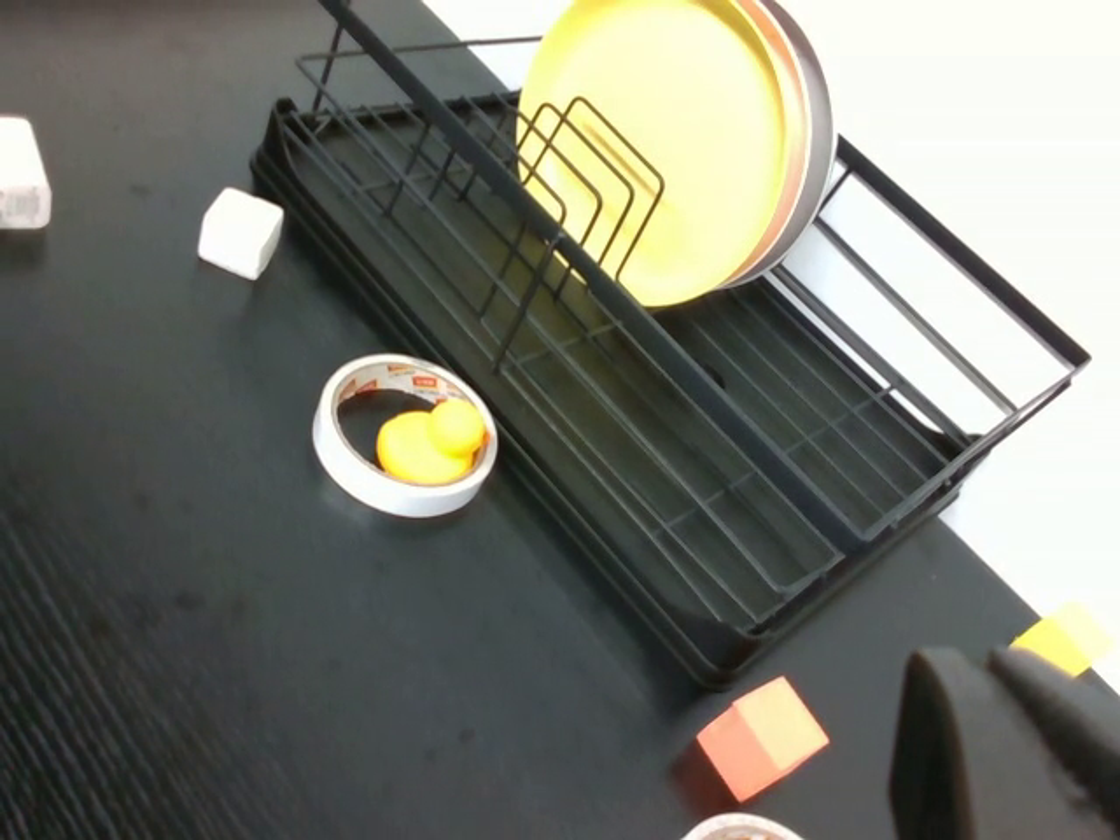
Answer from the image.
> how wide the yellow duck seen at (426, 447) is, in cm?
Around 3.9 cm, I'd say.
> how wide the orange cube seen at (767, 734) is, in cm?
Around 5.3 cm, I'd say.
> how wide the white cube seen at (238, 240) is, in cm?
Around 4.1 cm, I'd say.
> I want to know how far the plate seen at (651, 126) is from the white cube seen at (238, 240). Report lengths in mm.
I'd say 268 mm.
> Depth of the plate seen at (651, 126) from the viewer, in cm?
67.3 cm from the camera.
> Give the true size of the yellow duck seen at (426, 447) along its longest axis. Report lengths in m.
I make the yellow duck seen at (426, 447) about 0.055 m.
